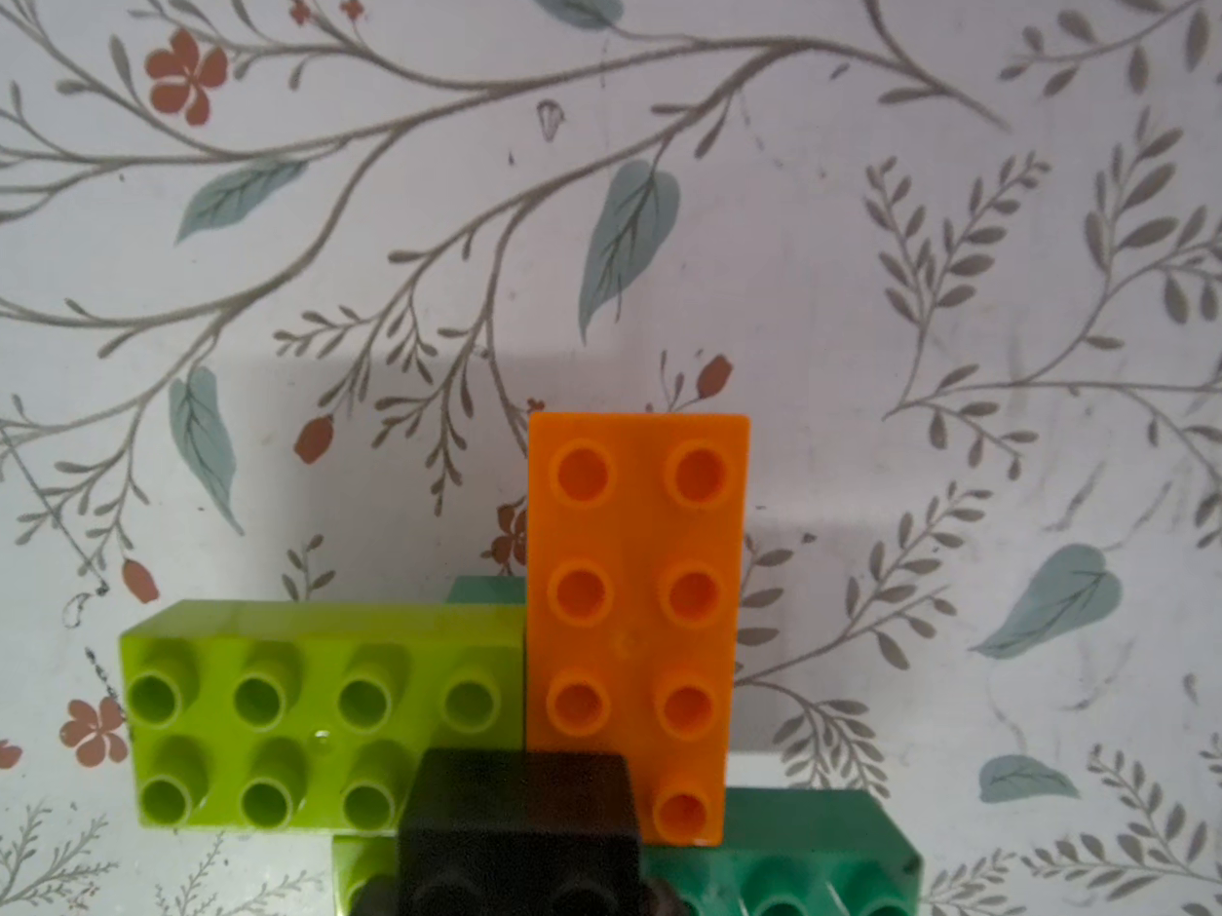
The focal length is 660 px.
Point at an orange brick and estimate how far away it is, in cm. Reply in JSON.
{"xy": [634, 480], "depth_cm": 9.5}
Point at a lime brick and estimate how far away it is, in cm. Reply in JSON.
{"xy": [289, 704], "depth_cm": 10.3}
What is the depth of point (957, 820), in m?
0.155
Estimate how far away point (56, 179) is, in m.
0.134
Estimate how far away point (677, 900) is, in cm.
8.7
